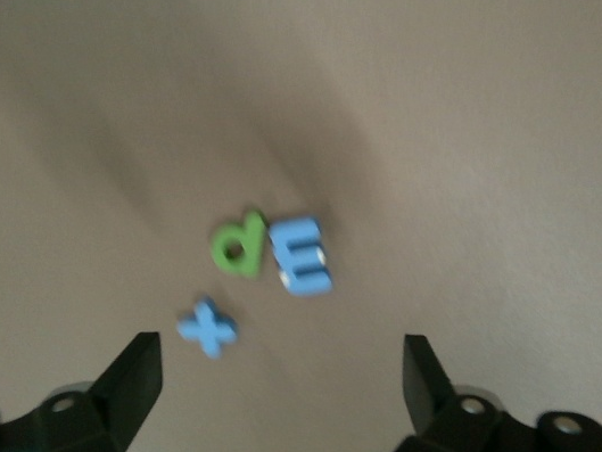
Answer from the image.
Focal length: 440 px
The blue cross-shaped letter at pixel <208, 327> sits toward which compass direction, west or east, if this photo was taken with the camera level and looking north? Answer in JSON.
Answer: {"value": "west"}
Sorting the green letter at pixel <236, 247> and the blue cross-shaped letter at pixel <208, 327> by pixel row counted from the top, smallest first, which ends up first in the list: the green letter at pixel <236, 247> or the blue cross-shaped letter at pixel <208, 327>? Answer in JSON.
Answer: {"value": "the green letter"}
